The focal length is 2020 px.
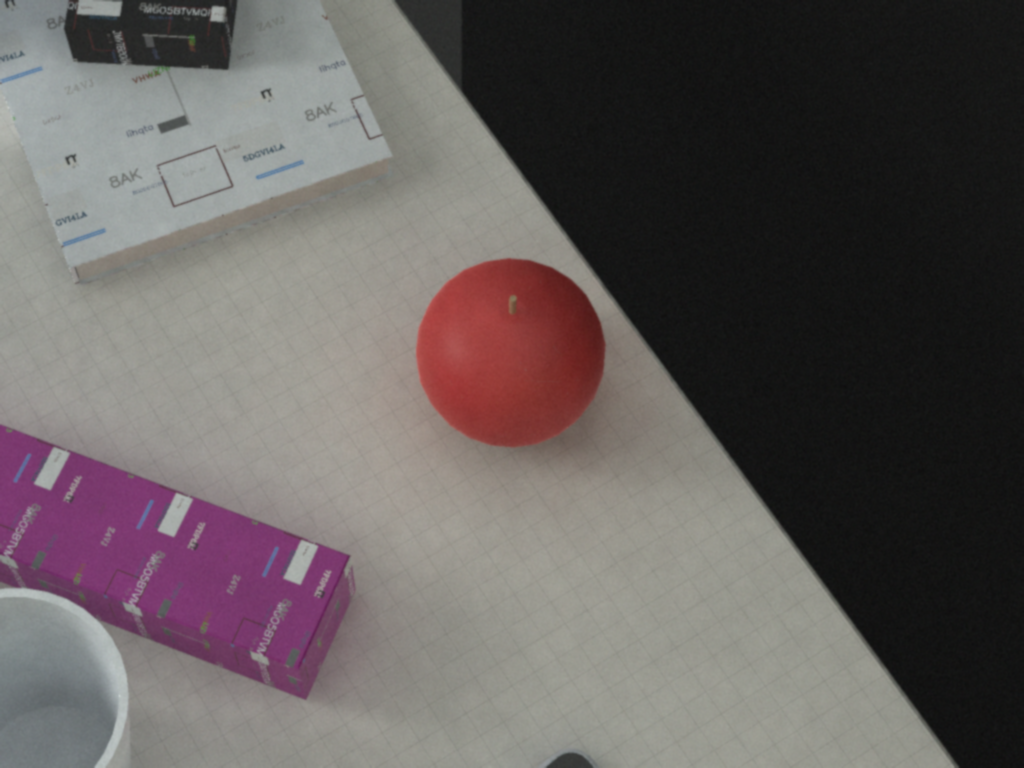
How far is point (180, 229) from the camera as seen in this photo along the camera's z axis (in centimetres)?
82.2

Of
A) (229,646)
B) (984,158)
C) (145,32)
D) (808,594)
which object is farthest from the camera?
(984,158)

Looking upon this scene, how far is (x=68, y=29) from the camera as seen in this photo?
0.83 m

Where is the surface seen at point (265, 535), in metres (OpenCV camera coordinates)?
(-0.090, 0.056, 0.741)

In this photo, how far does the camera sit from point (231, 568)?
735mm

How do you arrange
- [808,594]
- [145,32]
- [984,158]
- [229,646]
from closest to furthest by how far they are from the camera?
[229,646] → [808,594] → [145,32] → [984,158]

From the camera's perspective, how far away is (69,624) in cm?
68.4

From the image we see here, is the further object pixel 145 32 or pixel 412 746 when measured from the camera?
pixel 145 32

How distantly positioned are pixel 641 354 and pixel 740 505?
0.08 m

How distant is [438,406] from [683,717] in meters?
0.15

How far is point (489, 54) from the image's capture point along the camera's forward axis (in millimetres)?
1547

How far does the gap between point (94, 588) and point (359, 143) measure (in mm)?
224

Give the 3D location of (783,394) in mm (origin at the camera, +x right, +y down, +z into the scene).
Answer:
(183, 7, 1360)

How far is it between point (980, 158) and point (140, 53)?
0.41 meters

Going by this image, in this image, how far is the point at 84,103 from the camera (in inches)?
33.37

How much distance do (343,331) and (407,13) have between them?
45.70 inches

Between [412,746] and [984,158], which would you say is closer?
[412,746]

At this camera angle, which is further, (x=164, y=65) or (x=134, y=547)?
(x=164, y=65)

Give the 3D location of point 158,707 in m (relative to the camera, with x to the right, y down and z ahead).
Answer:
(-0.131, 0.120, 0.751)

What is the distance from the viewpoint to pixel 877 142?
106.9cm

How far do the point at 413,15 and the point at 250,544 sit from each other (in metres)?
1.26

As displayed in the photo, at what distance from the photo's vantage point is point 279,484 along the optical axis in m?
0.79

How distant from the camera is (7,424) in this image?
800mm
